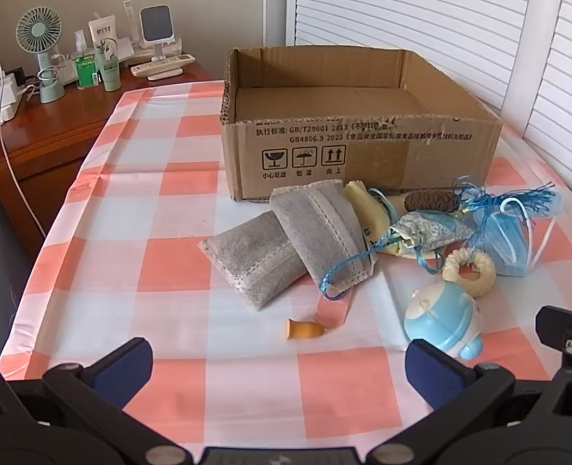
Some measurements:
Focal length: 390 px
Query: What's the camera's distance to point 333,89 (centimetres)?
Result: 51.3 cm
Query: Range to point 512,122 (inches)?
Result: 20.2 in
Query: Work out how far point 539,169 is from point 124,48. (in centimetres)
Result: 86.5 cm
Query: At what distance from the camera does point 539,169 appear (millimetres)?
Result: 400 mm
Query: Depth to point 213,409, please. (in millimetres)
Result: 203 mm
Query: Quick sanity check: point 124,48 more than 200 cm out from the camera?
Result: no
